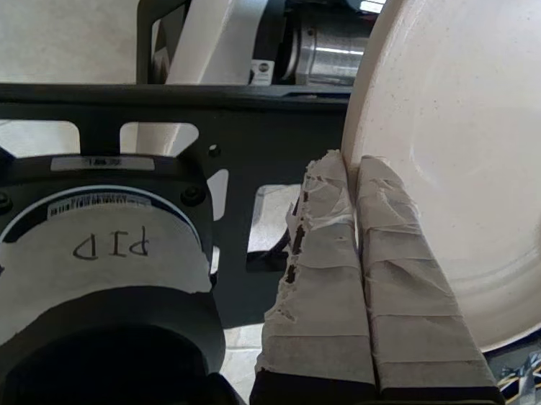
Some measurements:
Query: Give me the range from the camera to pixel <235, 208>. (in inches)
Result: 9.7 in
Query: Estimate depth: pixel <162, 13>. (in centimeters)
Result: 56.4 cm
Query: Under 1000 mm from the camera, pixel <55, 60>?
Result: yes
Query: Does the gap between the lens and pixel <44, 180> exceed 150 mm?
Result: yes
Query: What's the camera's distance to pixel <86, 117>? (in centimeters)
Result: 20.1 cm
